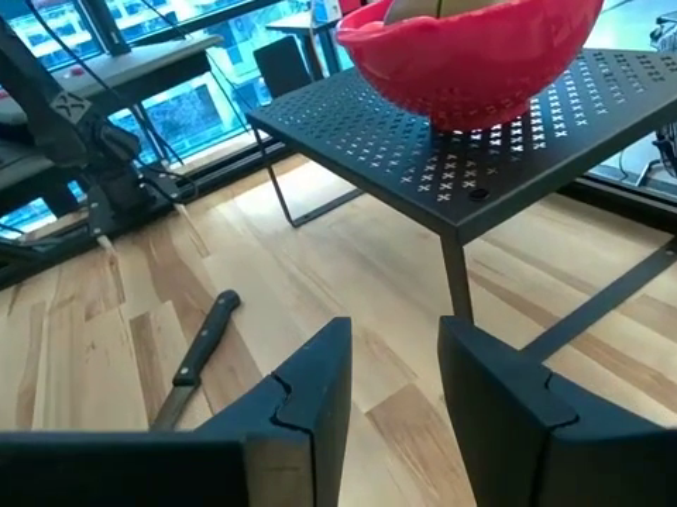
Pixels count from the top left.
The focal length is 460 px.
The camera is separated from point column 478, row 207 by 0.203 metres.
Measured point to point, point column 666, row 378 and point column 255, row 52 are 3.451 metres apart.
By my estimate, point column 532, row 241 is 0.388 metres from the camera.
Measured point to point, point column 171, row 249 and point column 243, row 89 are 3.267 metres apart.
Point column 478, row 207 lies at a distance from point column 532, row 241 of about 0.212 metres.
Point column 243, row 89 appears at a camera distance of 3.533 metres.
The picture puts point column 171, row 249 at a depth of 0.561 metres.
